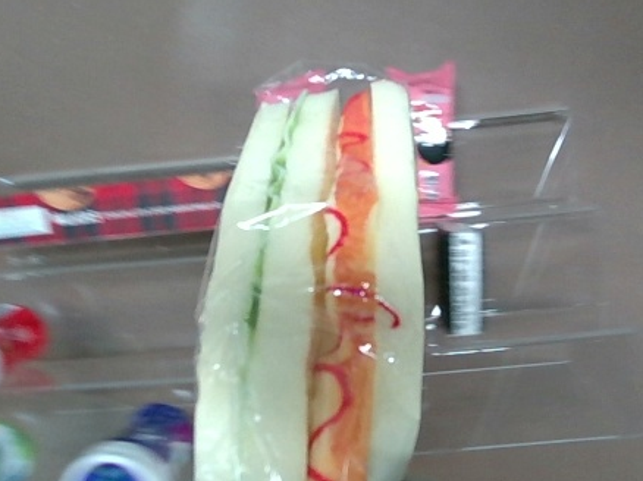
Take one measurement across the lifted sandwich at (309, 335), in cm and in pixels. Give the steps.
Real span ~ 4.8 cm
Edge pixels: (199, 334), (423, 337)
Span in the image = sqrt((423 - 199)**2 + (337 - 334)**2) = 224 px
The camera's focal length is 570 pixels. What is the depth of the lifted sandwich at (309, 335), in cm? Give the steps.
Distance from the camera = focal length * real span / span in the image = 570 * 4.8 / 224 = 12.2 cm
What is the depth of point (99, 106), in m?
0.53
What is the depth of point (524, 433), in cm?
54.7
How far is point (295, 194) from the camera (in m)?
0.14
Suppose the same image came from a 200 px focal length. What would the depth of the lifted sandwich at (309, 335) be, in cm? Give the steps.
Distance from the camera = focal length * real span / span in the image = 200 * 4.8 / 224 = 4.3 cm
